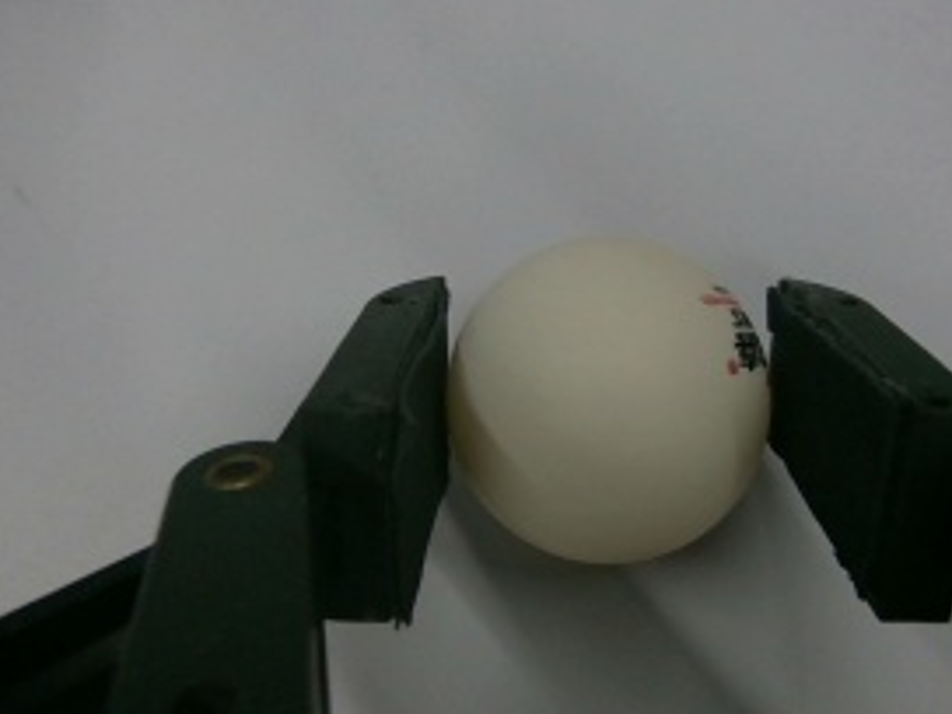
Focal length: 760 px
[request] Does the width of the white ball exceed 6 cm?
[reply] Nope.
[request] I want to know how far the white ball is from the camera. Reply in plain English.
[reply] The white ball is at a depth of 7.6 cm.
